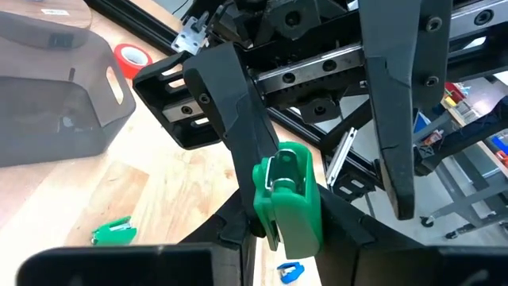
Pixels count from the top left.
Measured across, the green stapler at pixel <287, 202> comes to 21 millimetres.
